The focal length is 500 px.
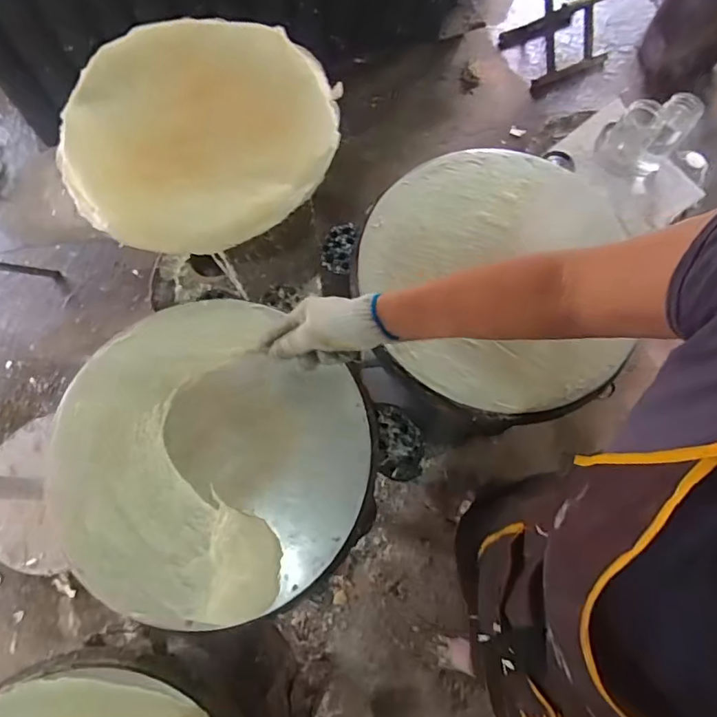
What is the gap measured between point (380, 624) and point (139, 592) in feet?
2.775

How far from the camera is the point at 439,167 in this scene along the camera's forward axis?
735 mm

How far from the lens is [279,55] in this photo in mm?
720

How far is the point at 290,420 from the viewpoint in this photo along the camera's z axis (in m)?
0.630

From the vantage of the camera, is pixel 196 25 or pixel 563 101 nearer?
pixel 196 25

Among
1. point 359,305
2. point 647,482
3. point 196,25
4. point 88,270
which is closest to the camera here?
point 647,482

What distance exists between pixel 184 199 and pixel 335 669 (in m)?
1.200

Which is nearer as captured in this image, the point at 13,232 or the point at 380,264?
the point at 380,264

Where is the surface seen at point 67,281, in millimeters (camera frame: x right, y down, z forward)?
(-940, -247, 1607)

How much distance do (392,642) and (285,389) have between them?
95.7 centimetres

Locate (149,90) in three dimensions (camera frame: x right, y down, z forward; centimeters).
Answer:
(-29.5, -37.9, 70.4)

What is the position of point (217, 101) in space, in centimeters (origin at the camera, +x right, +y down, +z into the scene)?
(-19.6, -35.5, 68.9)

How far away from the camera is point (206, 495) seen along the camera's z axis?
0.592 metres

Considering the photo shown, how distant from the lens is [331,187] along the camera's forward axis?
180.5 cm

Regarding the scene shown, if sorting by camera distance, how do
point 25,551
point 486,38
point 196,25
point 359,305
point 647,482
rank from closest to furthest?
point 647,482 → point 359,305 → point 196,25 → point 25,551 → point 486,38

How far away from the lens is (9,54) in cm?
131.6

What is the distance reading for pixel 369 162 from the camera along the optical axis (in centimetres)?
175.1

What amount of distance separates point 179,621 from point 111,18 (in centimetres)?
154.4

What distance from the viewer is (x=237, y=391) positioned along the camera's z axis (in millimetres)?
626

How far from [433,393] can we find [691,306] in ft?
1.205

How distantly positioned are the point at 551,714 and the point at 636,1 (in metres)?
2.467

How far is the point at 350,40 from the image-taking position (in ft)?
5.208

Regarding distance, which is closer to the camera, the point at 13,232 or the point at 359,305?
the point at 359,305
